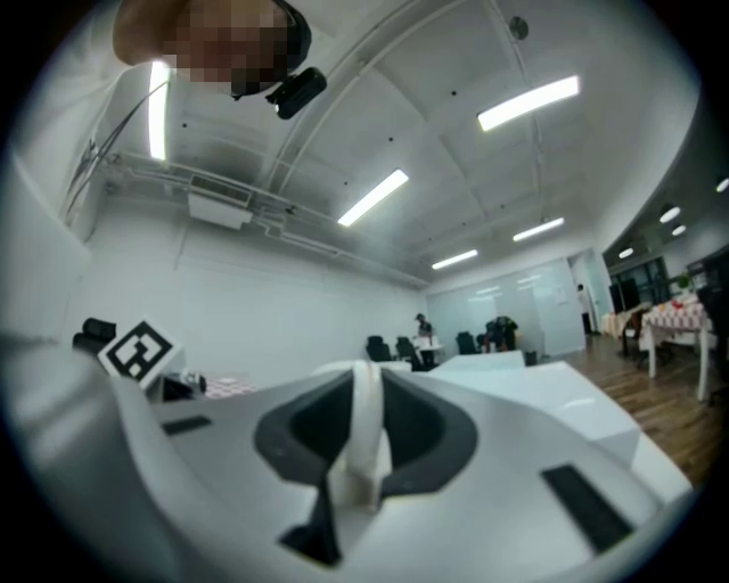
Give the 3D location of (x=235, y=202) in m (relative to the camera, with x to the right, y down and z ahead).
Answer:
(-1.956, -1.244, 2.009)

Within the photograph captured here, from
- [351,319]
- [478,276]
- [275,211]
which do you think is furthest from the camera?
[478,276]

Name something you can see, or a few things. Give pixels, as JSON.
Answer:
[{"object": "cup handle", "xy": [368, 424]}]

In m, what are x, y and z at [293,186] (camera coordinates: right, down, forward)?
(-1.369, -1.841, 2.745)

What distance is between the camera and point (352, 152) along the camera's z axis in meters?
2.238

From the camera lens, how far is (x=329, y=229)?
3704mm

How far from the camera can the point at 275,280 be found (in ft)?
9.703

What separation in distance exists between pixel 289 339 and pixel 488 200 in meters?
5.032

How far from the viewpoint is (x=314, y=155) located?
2211mm

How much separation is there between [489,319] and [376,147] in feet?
15.789

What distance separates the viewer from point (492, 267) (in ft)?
14.405

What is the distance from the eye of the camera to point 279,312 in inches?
111.33

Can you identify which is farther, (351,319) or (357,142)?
(351,319)

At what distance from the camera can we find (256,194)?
2.396m

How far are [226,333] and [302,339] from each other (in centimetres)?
128.0

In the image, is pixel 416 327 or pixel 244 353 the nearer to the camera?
pixel 244 353

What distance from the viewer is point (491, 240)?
452.7 cm

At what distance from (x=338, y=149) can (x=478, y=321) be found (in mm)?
5179
